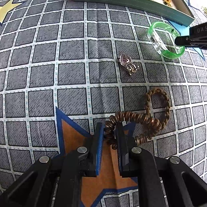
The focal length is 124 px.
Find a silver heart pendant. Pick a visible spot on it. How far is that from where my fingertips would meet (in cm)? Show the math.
Where the fingertips would meet: at (109, 126), depth ~ 13.1 cm
Silver heart pendant: at (127, 63), depth ~ 17.2 cm
Forward = object depth - fingertip depth = 17.2 - 13.1 = 4.1 cm
Right of the fingertips ~ 2.6 cm
Down from the fingertips ~ -7.8 cm
Distance = sqrt(forward**2 + right**2 + down**2) = sqrt(4.1**2 + 2.6**2 + (-7.8)**2) = 9.2 cm
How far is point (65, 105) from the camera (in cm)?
14.7
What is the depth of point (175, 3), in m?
0.261
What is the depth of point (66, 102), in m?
0.148
